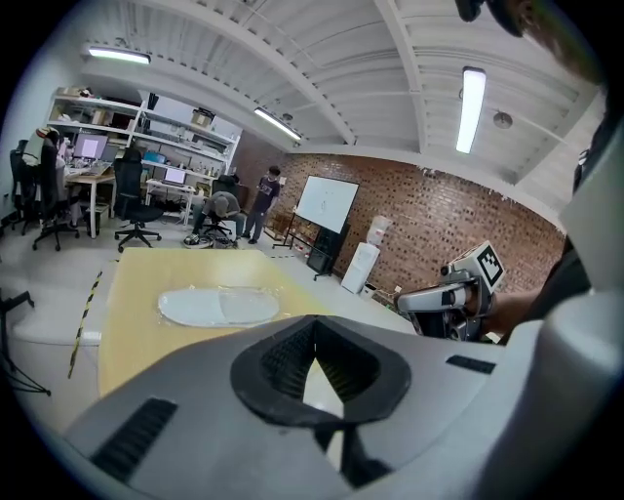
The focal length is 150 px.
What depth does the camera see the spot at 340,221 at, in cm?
Estimated at 239.5 cm.

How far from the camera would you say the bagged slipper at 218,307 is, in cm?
I'd say 29.5 cm.

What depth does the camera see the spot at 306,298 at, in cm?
51.2 cm, roughly.

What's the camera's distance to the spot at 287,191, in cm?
392.3 cm from the camera.

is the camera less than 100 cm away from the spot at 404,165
no

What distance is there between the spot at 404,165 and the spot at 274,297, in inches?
Approximately 114.1 in.

